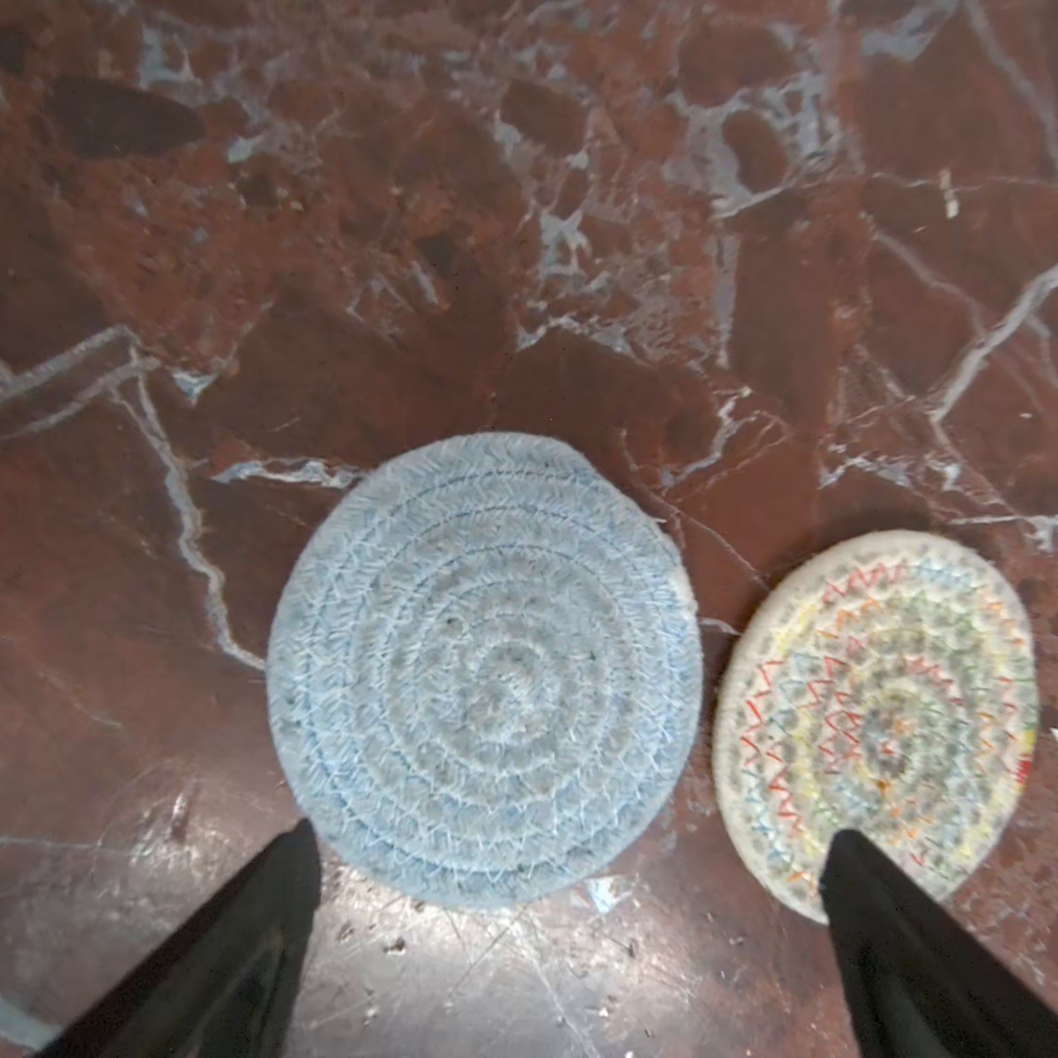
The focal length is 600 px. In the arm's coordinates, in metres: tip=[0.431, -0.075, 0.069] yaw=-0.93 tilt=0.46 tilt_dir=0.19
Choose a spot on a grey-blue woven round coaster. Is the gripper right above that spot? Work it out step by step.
Grey-blue woven round coaster: at (482, 668)
Spot straight below the gripper: (518, 736)
Offset right in the picture ≈ -0.009 m
Offset up in the picture ≈ 0.017 m
Picture right, in the arm's axes = (cos(yaw), sin(yaw)) = (cos(-0.93), sin(-0.93)) = (0.598, -0.802)
Picture up, in the arm's axes = (-sin(yaw), cos(yaw)) = (0.802, 0.598)
Move = offset right × picture right + offset up × picture up = -0.009 × (0.598, -0.802) + 0.017 × (0.802, 0.598) = (0.008, 0.017) m
Goal = tip + move = (0.431, -0.075) + (0.008, 0.017) = (0.439, -0.058) m
Length of the move = √(0.008² + 0.017²) = 0.019 m
Lined up (within 0.02 m)? 0.019 < 0.02, so yes
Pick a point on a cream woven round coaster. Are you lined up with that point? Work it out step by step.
Cream woven round coaster: at (875, 724)
Spot straight below the gripper: (518, 736)
Offset right in the picture ≈ 0.100 m
Offset up in the picture ≈ -0.005 m (measured parallel to the ground, though from here the point appears above the landing spot)
Picture right, in the arm's axes = (cos(yaw), sin(yaw)) = (cos(-0.93), sin(-0.93)) = (0.598, -0.802)
Picture up, in the arm's axes = (-sin(yaw), cos(yaw)) = (0.802, 0.598)
Move = offset right × picture right + offset up × picture up = 0.100 × (0.598, -0.802) + (-0.005) × (0.802, 0.598) = (0.056, -0.083) m
Goal = tip + move = (0.431, -0.075) + (0.056, -0.083) = (0.487, -0.158) m
Length of the move = √(0.056² + (-0.083)²) = 0.100 m
Lined up (within 0.02 m)? 0.100 ≥ 0.02, so no
